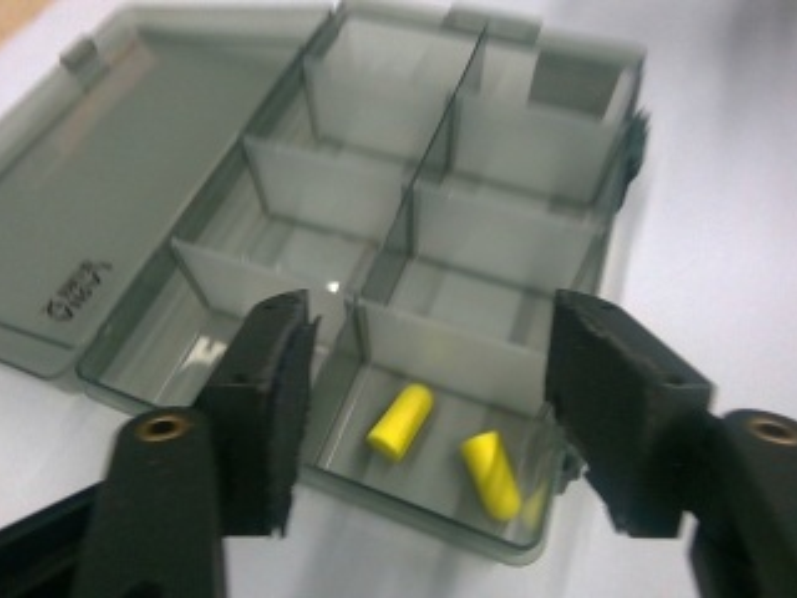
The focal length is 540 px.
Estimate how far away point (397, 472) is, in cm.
17.2
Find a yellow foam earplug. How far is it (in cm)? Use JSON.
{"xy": [392, 434], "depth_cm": 16.6}
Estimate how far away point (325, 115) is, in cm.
23.6
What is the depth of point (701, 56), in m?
0.275
